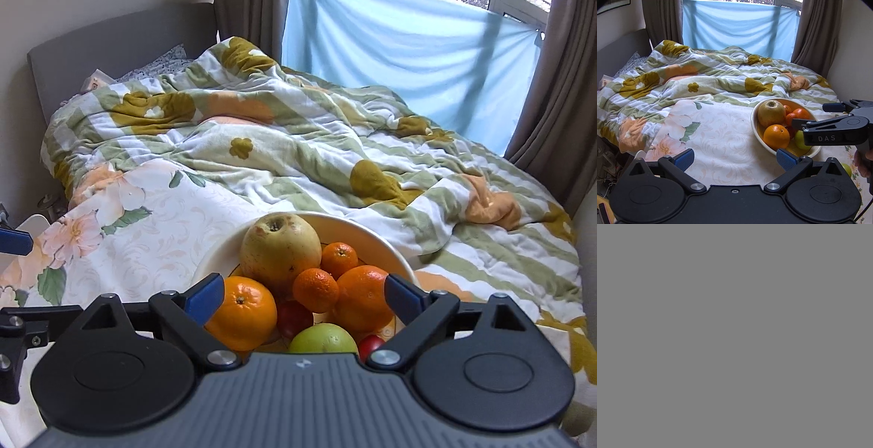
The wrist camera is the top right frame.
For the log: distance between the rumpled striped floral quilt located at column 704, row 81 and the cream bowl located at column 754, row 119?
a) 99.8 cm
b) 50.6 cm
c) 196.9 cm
b

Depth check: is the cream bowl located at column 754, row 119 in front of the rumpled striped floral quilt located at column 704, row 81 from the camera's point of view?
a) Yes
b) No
a

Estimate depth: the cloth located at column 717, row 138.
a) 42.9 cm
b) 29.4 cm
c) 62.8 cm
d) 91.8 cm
b

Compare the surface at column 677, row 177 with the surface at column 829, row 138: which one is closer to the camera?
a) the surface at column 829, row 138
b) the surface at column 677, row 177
b

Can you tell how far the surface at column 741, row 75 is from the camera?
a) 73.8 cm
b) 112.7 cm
a

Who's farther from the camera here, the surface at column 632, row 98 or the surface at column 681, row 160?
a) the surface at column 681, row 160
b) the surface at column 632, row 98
b

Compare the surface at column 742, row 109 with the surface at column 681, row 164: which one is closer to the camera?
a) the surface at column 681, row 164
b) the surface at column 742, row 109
a

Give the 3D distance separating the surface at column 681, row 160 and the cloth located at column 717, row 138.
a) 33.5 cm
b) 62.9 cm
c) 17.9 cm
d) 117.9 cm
c

